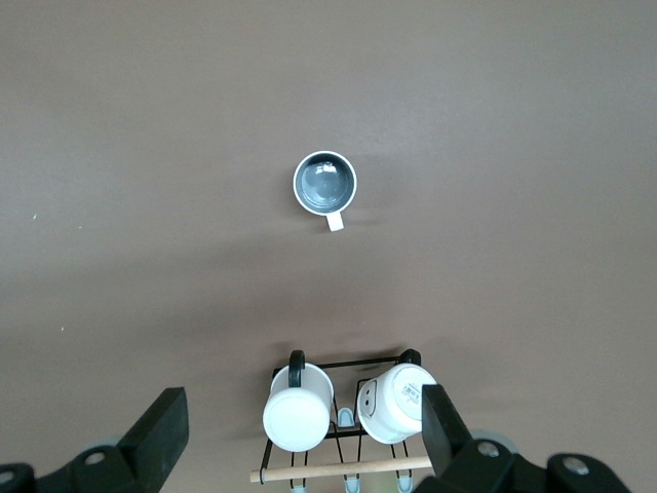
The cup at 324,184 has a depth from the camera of 0.575 meters.
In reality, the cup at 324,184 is 0.085 meters wide.
